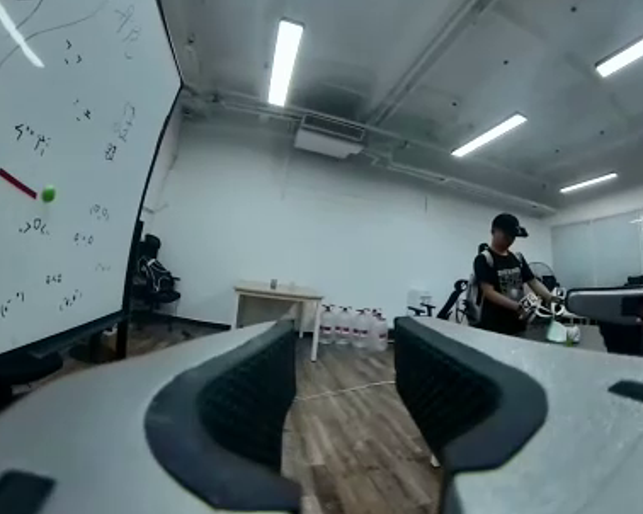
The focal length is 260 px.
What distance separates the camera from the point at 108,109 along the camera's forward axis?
466 mm

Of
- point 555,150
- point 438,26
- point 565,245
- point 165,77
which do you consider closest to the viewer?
point 165,77

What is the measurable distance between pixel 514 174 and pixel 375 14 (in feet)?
15.374

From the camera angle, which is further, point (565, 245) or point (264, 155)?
point (565, 245)

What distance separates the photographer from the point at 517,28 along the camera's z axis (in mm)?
1551

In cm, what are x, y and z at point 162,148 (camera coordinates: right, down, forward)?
(-230.7, -142.6, 315.2)

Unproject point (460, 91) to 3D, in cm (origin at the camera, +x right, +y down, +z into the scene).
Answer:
(195.1, -225.1, 278.3)

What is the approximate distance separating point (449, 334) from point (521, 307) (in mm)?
1813

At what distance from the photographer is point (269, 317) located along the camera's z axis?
3.921 meters

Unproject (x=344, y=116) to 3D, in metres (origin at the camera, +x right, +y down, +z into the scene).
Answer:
(0.356, -2.267, 3.735)

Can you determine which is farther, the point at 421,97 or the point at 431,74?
the point at 421,97

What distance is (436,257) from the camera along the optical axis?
451.5 cm

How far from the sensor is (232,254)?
3.803 metres

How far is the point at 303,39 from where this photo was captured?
220.4cm

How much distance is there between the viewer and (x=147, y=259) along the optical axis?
10.500 feet

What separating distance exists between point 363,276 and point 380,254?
1.565 feet

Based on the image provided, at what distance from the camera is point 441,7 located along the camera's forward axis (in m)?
1.525

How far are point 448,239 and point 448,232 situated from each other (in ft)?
0.439

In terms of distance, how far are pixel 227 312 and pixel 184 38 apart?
3.571 meters

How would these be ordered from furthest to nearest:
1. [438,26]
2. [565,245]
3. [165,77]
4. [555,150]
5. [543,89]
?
[565,245] → [555,150] → [543,89] → [438,26] → [165,77]

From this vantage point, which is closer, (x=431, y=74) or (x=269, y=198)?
(x=431, y=74)

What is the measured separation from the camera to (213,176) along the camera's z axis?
3.749 meters

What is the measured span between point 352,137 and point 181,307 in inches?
140.78
